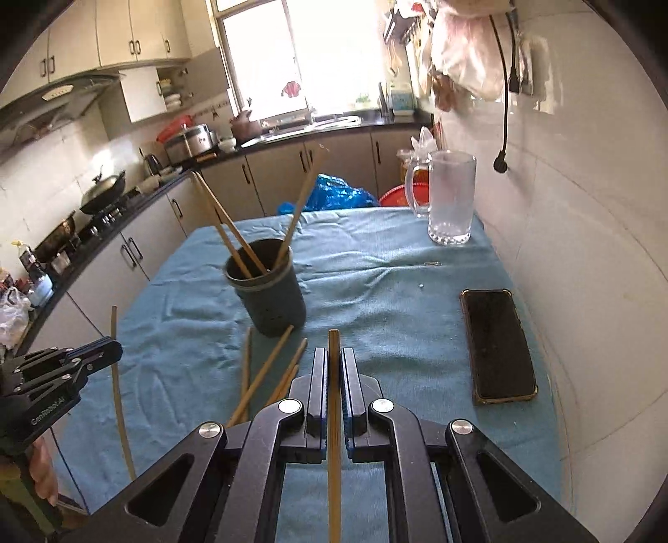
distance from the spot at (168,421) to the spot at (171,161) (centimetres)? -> 172.3 cm.
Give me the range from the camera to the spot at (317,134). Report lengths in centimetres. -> 119.6 cm.
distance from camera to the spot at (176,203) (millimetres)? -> 1222 mm.
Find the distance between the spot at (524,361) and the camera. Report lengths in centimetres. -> 21.8 cm.
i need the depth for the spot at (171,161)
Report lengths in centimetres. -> 133.0 cm.
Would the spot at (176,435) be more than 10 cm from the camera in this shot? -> Yes.
